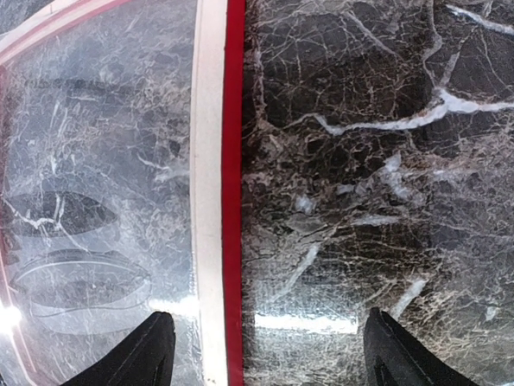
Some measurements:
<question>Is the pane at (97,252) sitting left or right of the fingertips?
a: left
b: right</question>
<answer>a</answer>
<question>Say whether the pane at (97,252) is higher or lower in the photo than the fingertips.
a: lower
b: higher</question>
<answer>b</answer>
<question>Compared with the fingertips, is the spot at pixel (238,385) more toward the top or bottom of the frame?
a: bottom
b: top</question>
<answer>a</answer>
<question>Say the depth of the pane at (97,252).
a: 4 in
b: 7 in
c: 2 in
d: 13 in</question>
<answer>b</answer>
